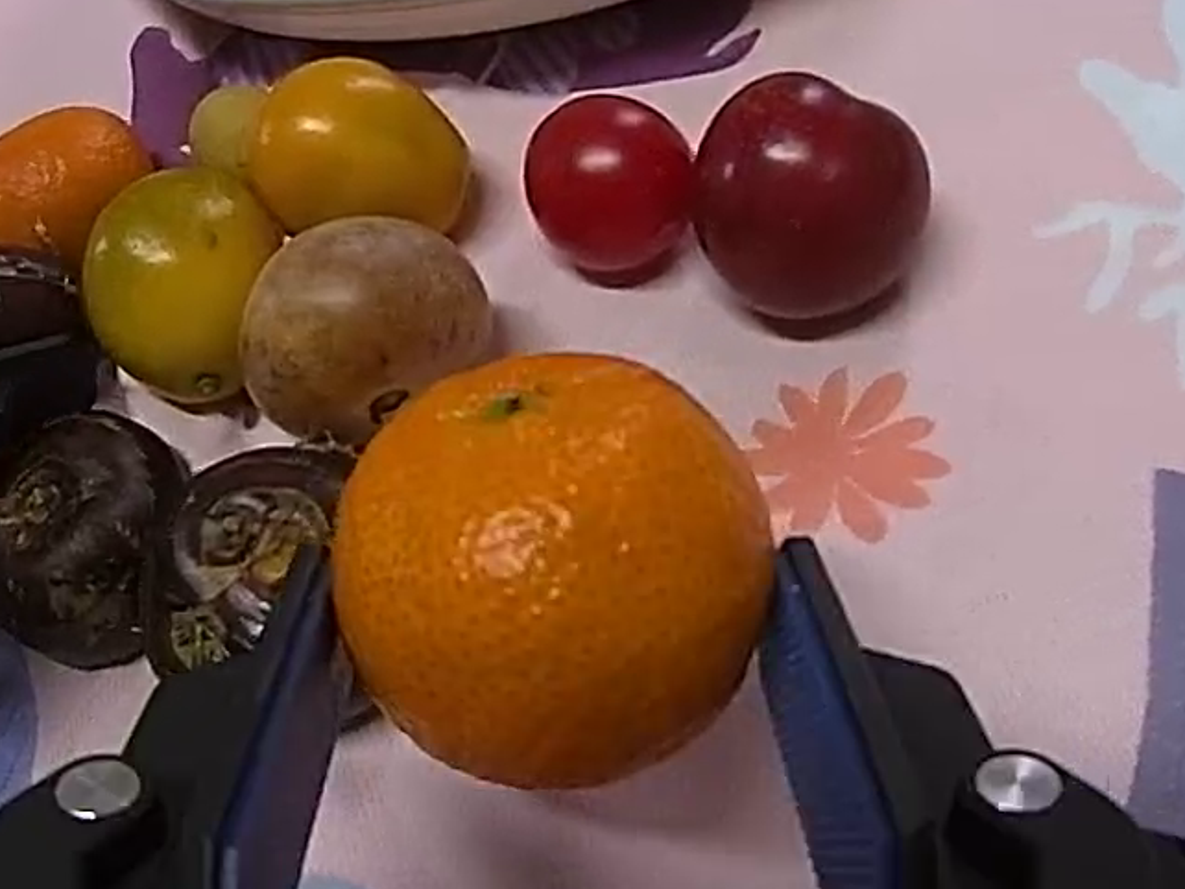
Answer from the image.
If you pan a magnifier upward starting at the photo's bottom edge, which of the red tomato near 602,157 or the mandarin near 552,541 does it pass over first?
the mandarin
Suppose a depth sensor read the mandarin near 552,541 as exactly as far away as the red tomato near 602,157, and the reading for the red tomato near 602,157 was accurate. Was the reading for the mandarin near 552,541 too low or too high?
too high
